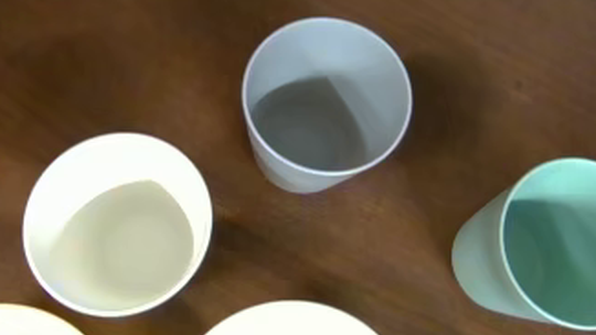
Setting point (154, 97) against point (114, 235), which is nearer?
point (114, 235)

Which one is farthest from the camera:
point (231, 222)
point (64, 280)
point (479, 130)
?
point (479, 130)

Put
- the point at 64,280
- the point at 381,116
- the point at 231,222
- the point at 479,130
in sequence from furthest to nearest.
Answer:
the point at 479,130 → the point at 231,222 → the point at 381,116 → the point at 64,280

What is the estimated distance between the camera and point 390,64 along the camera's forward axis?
28.5 centimetres

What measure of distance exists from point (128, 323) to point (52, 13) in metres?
0.192

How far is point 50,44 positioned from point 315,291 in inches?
8.43

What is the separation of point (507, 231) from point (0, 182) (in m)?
0.290

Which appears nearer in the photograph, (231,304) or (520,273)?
(231,304)

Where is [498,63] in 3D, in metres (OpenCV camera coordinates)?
(0.128, -0.067, 0.386)

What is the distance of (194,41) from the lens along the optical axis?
363mm

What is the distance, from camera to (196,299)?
0.321 meters

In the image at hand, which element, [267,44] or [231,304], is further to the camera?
[231,304]

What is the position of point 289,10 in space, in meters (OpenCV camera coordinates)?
(-0.006, -0.099, 0.377)

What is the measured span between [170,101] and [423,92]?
0.155 meters

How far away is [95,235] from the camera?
314 mm

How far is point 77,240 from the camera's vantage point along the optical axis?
299 millimetres

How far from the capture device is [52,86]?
1.126 feet

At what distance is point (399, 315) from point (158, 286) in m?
0.134

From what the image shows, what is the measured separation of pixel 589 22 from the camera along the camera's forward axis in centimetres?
40.3

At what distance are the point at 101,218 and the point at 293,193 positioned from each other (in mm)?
108

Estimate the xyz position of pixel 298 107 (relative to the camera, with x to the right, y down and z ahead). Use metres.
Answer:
(0.000, -0.035, 0.346)

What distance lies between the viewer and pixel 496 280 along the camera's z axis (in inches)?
11.03

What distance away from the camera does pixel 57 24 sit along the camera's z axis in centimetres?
35.4
